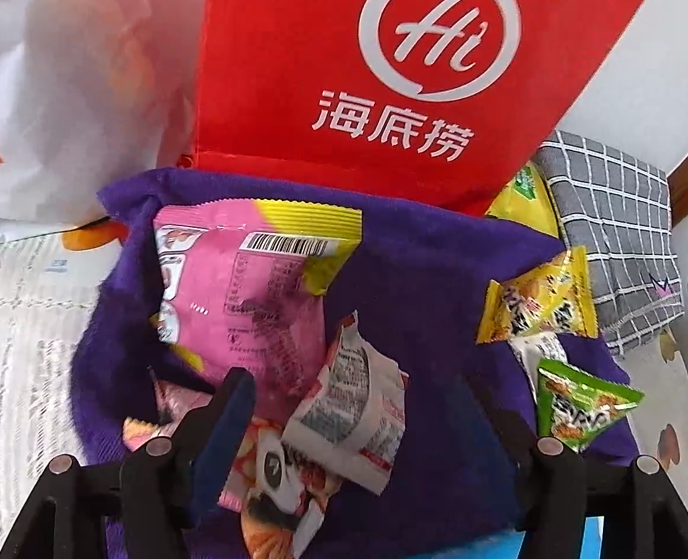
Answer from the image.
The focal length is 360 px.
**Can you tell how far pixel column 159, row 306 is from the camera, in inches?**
6.3 in.

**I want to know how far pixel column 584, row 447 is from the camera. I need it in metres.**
I'd estimate 0.185 m.

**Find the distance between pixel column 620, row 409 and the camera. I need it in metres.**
Roughly 0.161 m from the viewpoint.

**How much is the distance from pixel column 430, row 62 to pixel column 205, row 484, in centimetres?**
approx 19.6 cm

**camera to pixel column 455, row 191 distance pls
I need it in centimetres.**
24.4 cm.

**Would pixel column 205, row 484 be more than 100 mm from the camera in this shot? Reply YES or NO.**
NO.

